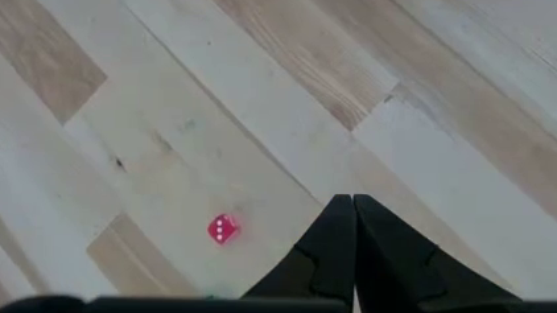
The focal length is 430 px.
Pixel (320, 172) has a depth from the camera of 26 centimetres.
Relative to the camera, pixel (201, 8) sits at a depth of 29 centimetres.
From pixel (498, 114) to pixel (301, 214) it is 13 centimetres.
